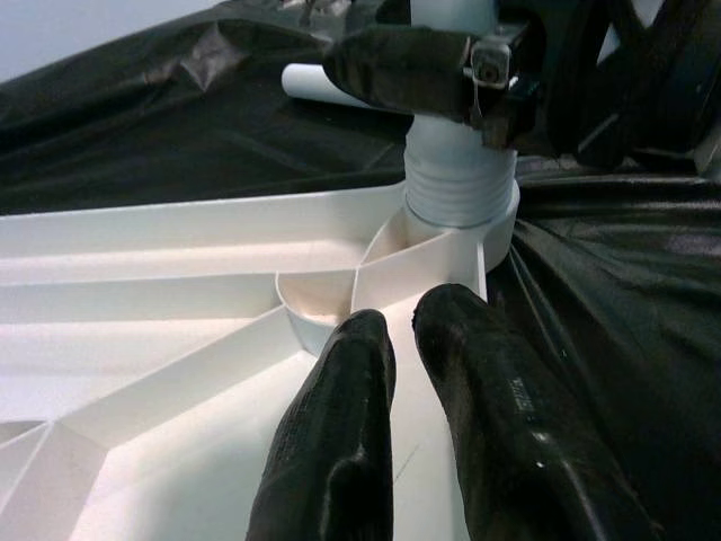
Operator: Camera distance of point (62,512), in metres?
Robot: 0.156
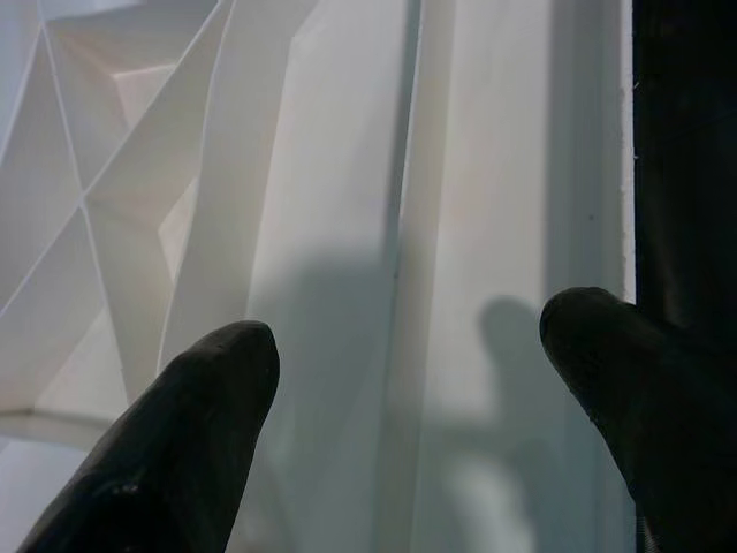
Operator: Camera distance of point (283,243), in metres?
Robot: 0.188
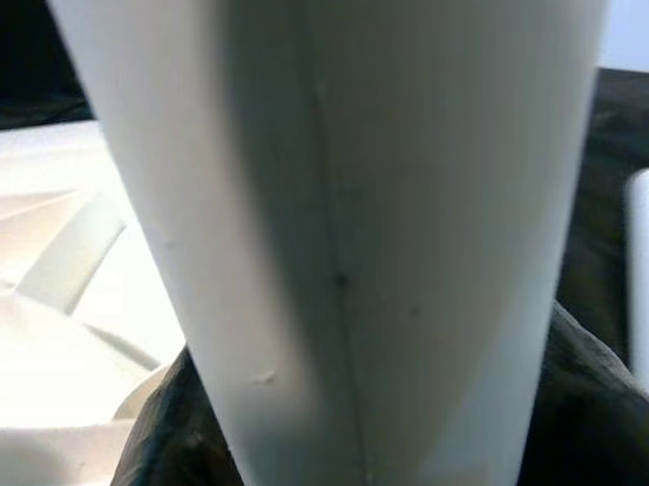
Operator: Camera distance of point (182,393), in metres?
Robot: 0.064
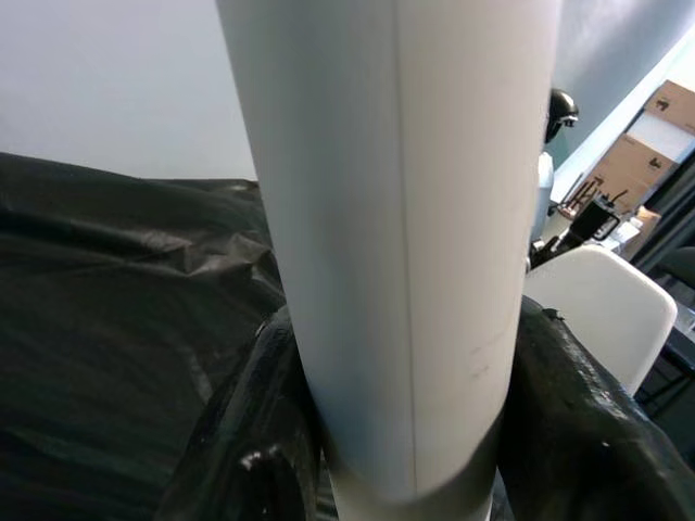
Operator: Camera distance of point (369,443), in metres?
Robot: 0.064
